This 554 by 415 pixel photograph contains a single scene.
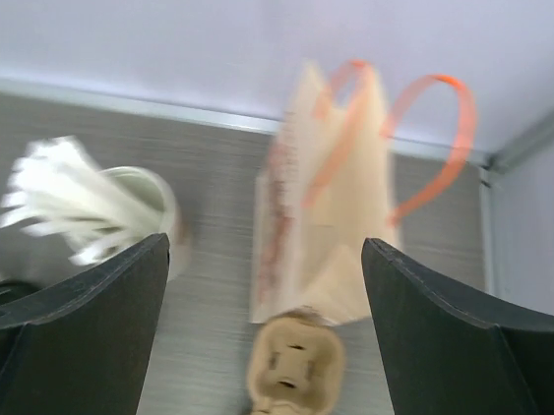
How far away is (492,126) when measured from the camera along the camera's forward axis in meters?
0.578

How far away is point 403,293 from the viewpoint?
4.11 inches

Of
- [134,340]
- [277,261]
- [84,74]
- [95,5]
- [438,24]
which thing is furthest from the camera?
[84,74]

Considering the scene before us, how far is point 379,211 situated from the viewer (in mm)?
287

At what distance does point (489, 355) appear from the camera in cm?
6.5

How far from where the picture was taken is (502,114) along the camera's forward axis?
21.63 inches

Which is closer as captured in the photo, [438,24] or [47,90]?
[438,24]

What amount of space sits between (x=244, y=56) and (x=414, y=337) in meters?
0.479

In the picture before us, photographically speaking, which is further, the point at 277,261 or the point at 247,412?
the point at 247,412

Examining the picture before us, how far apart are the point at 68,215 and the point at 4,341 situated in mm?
342

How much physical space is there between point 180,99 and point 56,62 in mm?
189

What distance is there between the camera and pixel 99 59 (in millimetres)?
546

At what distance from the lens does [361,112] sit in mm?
310

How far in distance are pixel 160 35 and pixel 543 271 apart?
586 mm

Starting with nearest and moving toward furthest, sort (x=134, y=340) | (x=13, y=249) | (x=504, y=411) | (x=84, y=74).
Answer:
(x=504, y=411)
(x=134, y=340)
(x=13, y=249)
(x=84, y=74)

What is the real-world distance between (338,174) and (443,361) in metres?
0.218

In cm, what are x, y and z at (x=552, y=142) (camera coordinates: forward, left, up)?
(52.2, -37.3, 8.9)

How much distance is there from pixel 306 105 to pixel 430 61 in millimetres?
237

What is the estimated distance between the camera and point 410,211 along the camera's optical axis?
0.593 meters

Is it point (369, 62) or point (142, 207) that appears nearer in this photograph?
point (142, 207)

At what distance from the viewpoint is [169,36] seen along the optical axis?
1.611 feet

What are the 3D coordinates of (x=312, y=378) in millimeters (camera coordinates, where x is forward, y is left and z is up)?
(470, -43, -207)

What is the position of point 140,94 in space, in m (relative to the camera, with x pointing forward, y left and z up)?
(0.611, 0.220, 0.181)
